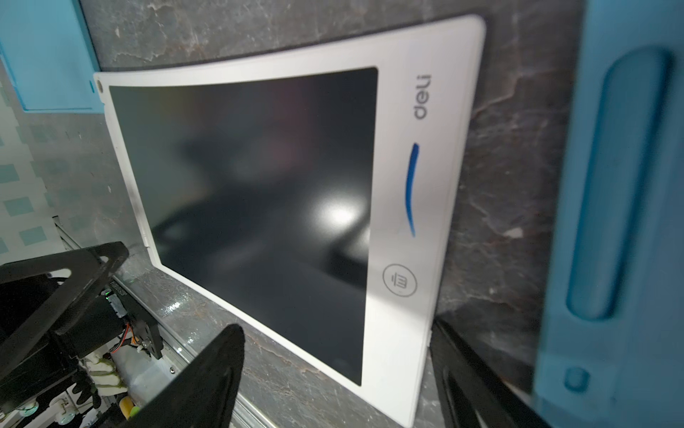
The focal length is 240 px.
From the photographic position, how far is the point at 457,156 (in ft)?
0.24

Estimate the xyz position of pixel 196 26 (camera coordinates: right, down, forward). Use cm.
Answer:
(-6.8, -8.3, 11.5)

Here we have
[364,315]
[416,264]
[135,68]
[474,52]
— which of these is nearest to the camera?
[474,52]

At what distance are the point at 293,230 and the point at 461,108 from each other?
0.09 m

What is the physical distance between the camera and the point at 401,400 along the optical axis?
0.388 feet

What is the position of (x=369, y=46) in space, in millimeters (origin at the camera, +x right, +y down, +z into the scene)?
(10, -49, 77)

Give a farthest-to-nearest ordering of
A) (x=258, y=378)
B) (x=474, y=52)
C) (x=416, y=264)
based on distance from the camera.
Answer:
1. (x=258, y=378)
2. (x=416, y=264)
3. (x=474, y=52)

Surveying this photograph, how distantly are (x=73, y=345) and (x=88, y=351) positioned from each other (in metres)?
0.02

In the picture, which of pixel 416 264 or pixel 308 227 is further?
pixel 308 227

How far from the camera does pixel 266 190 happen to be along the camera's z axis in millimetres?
121

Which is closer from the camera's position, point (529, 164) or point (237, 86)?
point (529, 164)

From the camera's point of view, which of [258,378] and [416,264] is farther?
[258,378]

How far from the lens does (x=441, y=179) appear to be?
78 mm

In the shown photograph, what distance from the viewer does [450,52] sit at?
67 millimetres

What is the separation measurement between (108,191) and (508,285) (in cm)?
34.7

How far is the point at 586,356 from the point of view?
7.1 centimetres

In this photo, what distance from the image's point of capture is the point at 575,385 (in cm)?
7.4

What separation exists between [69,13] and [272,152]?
21.0cm

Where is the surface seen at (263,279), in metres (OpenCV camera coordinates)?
(-0.046, 0.040, 0.147)

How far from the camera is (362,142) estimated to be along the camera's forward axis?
88 millimetres

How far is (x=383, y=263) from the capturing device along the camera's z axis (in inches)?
3.93

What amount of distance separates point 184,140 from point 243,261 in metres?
0.08

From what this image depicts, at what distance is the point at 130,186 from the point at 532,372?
0.949 ft
